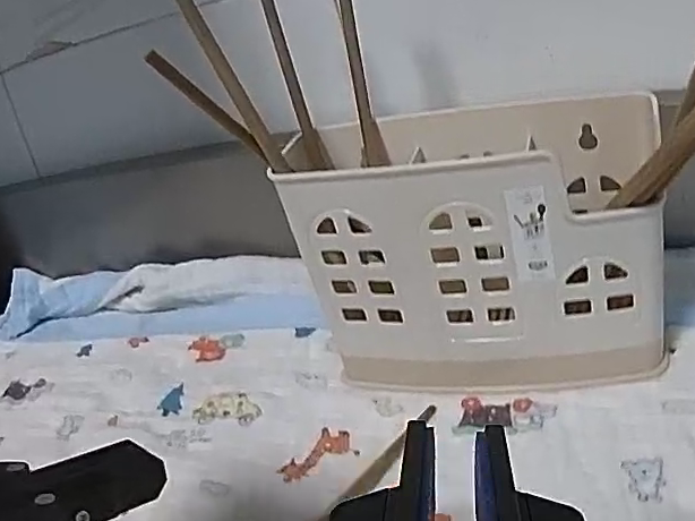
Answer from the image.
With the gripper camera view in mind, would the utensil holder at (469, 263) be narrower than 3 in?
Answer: no
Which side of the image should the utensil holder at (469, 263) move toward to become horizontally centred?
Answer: left
